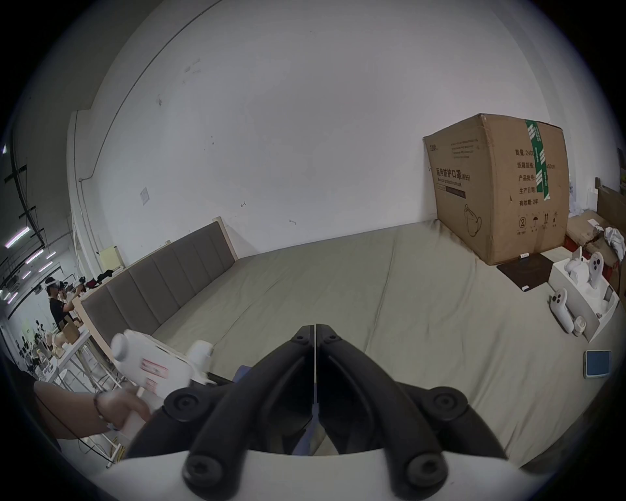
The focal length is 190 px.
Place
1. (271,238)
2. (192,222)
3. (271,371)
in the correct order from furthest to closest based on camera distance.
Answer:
(192,222) > (271,238) > (271,371)

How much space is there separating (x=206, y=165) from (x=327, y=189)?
3.215ft

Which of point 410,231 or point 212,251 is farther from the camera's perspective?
point 212,251

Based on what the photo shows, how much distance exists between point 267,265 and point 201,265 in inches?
19.06

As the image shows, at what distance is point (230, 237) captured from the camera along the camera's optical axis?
4.664 feet

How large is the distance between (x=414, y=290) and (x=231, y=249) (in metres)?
1.348

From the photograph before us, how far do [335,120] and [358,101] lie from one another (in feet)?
0.594

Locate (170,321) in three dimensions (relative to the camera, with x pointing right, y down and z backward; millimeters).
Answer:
(-763, 378, -752)

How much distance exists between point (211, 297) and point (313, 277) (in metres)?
0.583

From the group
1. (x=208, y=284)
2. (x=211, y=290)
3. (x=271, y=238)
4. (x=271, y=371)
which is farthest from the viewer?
(x=271, y=238)

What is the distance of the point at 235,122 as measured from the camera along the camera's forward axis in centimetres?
102.3

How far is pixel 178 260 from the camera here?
36.87 inches

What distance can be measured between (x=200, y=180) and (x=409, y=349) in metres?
1.670

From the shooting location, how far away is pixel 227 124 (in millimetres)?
1037

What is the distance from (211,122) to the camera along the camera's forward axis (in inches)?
41.20

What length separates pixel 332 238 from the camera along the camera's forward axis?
3.938 feet

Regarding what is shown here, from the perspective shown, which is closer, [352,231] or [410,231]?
[410,231]

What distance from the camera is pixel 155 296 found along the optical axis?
2.450 ft

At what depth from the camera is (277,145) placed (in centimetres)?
104.2

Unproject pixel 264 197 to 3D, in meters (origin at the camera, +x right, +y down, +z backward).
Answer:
(-0.332, -0.365, -1.212)

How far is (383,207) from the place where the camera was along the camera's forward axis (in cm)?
104.8

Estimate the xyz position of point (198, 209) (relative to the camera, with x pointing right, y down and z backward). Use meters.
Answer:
(-0.995, -0.360, -1.388)

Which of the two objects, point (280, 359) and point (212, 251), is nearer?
point (280, 359)
